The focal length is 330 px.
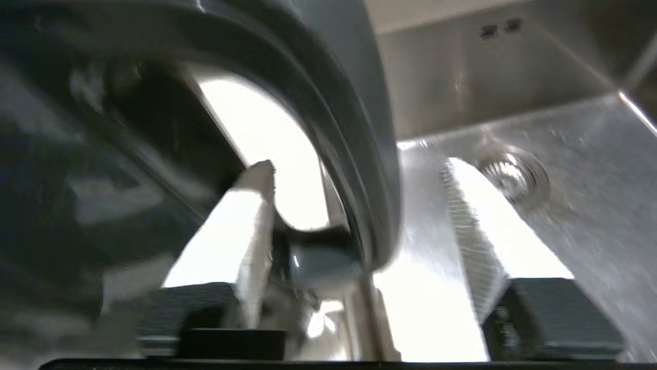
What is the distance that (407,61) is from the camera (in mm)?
447

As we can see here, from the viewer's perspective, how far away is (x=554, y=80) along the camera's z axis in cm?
51.1

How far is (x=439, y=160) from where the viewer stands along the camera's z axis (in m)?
0.538

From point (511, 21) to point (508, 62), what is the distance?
0.065 m

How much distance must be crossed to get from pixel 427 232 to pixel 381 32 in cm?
27.6

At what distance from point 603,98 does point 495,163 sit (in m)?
0.224

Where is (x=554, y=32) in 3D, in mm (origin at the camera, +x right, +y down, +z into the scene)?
(301, -209, 441)

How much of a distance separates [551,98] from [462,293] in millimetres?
356

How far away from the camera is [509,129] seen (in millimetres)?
549

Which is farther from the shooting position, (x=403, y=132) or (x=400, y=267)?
(x=403, y=132)

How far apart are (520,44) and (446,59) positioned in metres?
0.102

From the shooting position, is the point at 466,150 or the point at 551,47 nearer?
the point at 551,47

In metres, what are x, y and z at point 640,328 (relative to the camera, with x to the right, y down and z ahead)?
(0.365, 0.163, 0.388)

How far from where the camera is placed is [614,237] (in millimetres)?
442

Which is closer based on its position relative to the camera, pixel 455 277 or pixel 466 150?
pixel 455 277

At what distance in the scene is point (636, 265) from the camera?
0.420 metres

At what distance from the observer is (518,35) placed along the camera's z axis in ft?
1.440

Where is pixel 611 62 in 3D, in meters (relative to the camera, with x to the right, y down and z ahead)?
(0.423, -0.189, 0.495)

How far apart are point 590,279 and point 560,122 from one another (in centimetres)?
25.9

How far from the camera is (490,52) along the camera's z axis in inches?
17.91

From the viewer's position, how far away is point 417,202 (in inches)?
19.99
